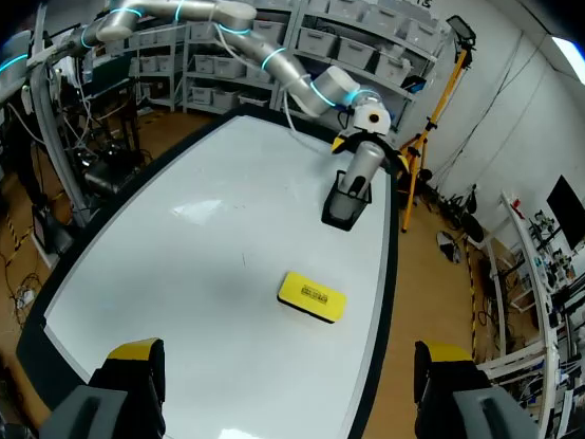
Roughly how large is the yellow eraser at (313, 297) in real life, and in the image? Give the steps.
Physical size: about 10.9 cm
Endpoints: (282, 284), (342, 311)
Size in the image = sqrt((342 - 282)^2 + (311 - 284)^2) = 66 px
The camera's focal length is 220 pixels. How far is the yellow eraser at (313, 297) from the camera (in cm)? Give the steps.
Depth = focal length * physical size / size in the image = 220 * 10.9 / 66 = 36.3 cm
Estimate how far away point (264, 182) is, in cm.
51.9
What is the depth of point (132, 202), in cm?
40.6
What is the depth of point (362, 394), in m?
0.29
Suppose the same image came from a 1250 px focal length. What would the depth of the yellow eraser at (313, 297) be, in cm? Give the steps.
Depth = focal length * physical size / size in the image = 1250 * 10.9 / 66 = 206.4 cm
